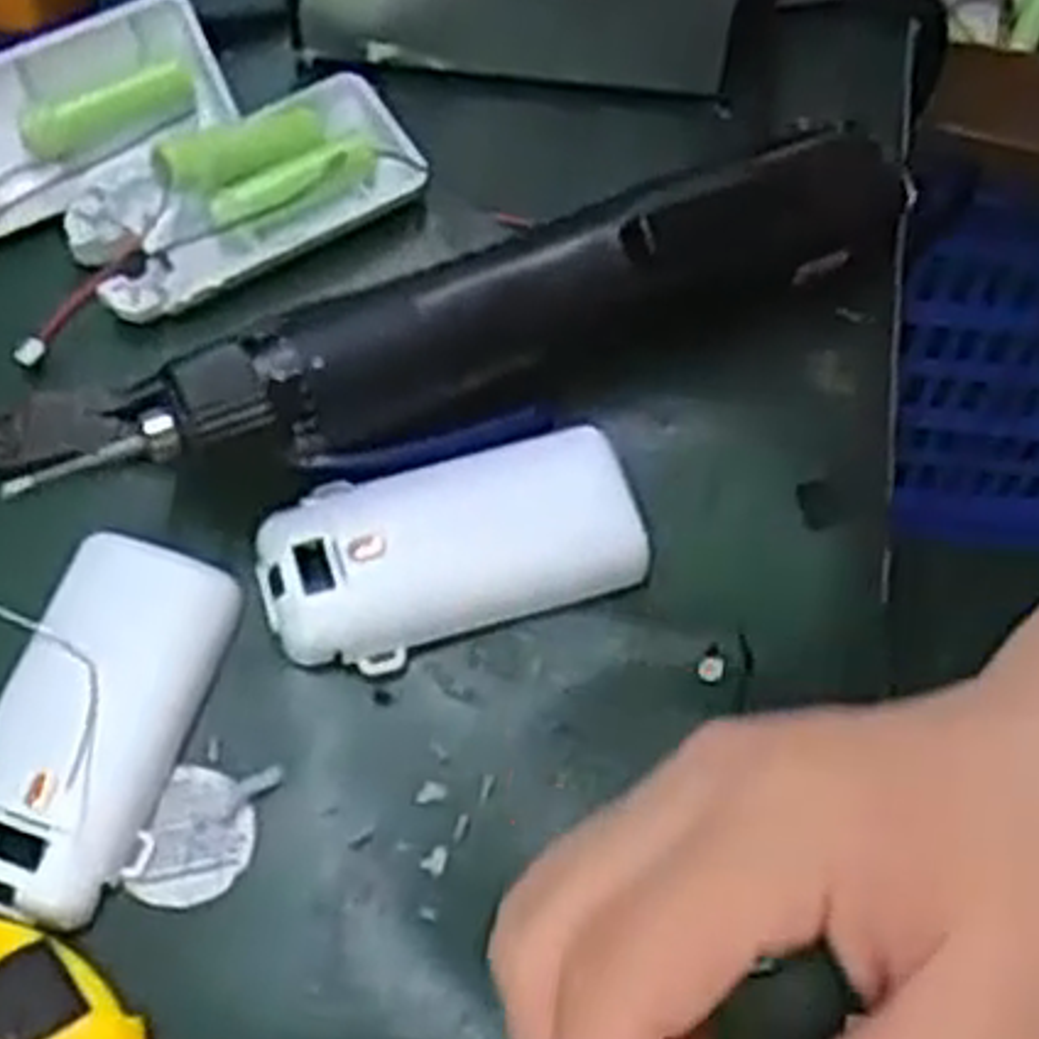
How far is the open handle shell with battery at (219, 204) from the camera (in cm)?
44.5
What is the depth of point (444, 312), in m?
0.40
